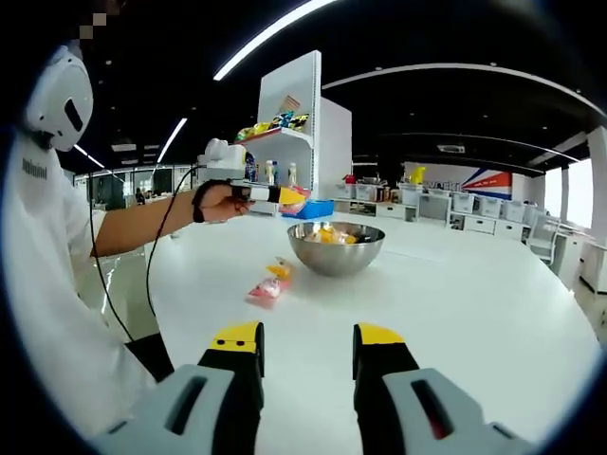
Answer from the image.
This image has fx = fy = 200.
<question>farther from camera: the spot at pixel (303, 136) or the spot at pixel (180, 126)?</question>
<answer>the spot at pixel (180, 126)</answer>
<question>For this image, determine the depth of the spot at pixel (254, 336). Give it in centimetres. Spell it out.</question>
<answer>nine centimetres</answer>
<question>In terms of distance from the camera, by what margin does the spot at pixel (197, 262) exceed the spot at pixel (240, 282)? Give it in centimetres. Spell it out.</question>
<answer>eight centimetres</answer>
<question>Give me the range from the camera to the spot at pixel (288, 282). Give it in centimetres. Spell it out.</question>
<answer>thirty-seven centimetres</answer>
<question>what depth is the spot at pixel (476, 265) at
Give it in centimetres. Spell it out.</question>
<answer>forty-one centimetres</answer>
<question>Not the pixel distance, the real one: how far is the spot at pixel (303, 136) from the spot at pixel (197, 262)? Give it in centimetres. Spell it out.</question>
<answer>one hundred six centimetres</answer>
